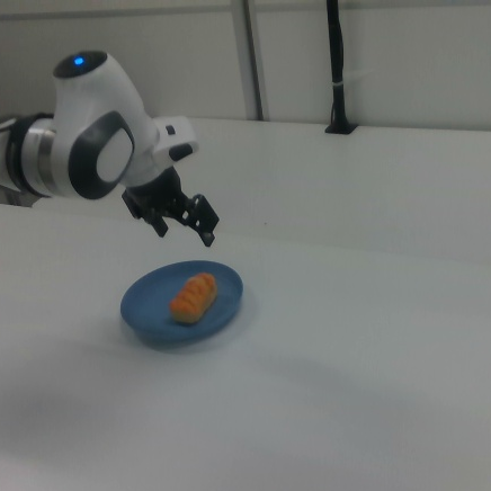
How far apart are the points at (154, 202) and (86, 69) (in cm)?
22.3
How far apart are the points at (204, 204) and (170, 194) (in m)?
0.05
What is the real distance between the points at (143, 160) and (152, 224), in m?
0.19
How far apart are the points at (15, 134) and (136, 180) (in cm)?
16.8
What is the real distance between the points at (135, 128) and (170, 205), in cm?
15.6
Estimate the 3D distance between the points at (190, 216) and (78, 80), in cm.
28.4
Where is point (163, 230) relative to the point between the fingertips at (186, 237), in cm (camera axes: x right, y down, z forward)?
-3.9, -1.2, 1.6
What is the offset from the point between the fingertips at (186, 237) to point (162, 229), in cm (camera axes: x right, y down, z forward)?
-4.0, -1.3, 1.3
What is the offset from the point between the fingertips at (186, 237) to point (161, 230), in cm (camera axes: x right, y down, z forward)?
-4.2, -1.1, 1.1
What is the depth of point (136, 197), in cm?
97.6
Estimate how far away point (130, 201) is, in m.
1.05
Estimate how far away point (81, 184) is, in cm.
81.0
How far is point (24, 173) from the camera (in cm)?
83.0
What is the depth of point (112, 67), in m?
0.83
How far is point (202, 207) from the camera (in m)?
1.00
